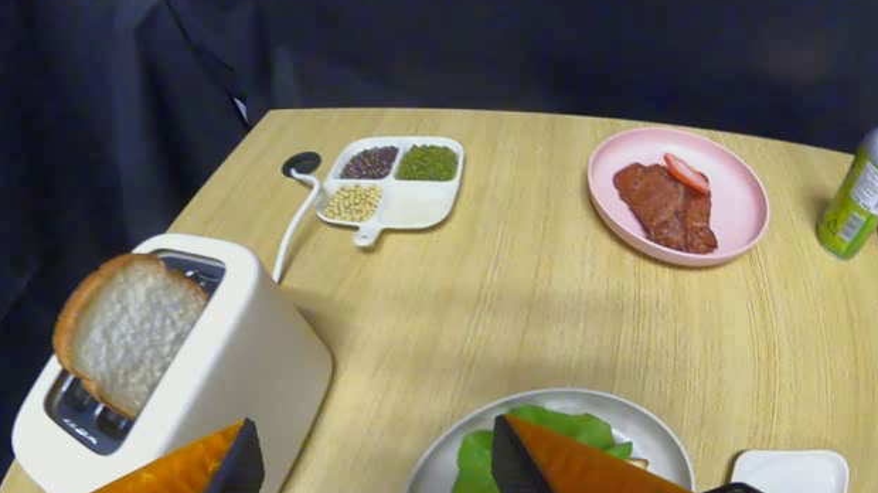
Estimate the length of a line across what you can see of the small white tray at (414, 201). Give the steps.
Real span ≈ 16.1 cm
Edges: (323, 191), (456, 191)
Span in pixels = 456 - 323 = 133 px
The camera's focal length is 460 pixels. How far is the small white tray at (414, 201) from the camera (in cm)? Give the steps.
Distance = focal length * real span / span in pixels = 460 * 16.1 / 133 = 55.7 cm
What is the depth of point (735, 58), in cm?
44.3
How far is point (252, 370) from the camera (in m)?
0.267
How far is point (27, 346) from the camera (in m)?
0.705
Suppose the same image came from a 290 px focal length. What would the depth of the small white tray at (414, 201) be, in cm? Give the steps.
Distance = focal length * real span / span in pixels = 290 * 16.1 / 133 = 35.1 cm
